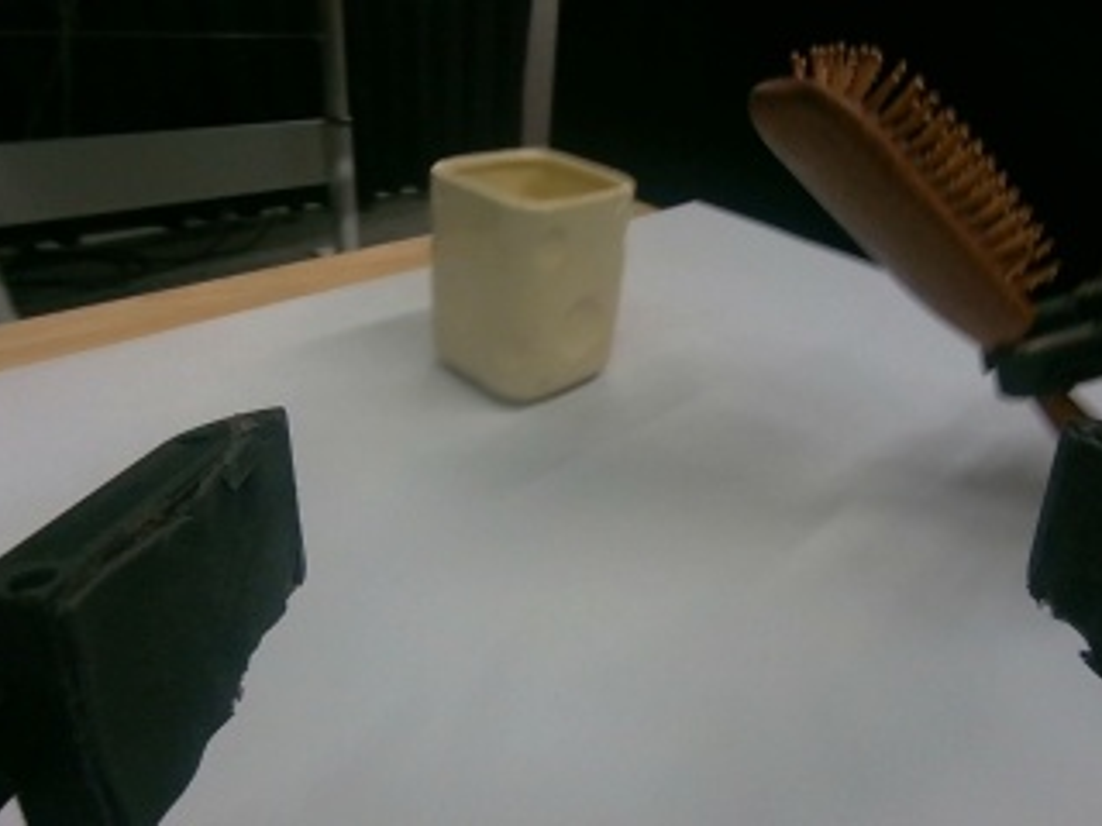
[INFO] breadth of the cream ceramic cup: 10 cm
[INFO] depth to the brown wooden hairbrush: 26 cm
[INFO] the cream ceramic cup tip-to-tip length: 14 cm
